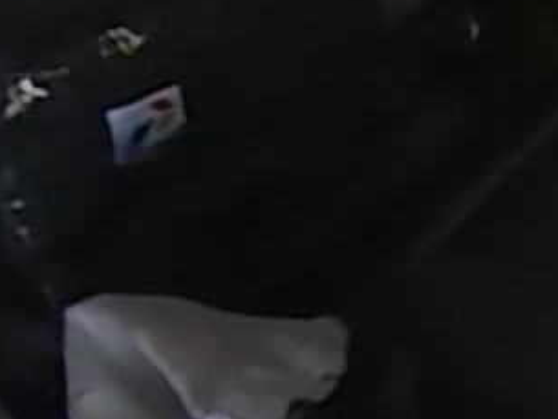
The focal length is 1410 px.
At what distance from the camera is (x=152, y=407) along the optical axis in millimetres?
1035

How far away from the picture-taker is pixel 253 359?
82.9cm

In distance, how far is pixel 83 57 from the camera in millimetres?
1087

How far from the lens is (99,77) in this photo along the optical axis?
43.15 inches

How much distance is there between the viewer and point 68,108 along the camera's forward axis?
1.075 meters

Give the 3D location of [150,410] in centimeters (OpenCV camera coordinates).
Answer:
(-9.1, 14.5, 103.4)

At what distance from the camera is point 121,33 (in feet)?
3.607

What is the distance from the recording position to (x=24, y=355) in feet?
4.018

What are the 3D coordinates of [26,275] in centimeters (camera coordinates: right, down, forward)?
(-20.1, 5.3, 116.6)

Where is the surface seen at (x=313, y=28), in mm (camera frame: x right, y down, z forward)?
(29, -151, 1177)

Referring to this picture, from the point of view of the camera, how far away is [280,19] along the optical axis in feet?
3.828

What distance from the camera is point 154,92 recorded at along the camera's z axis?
1106 mm
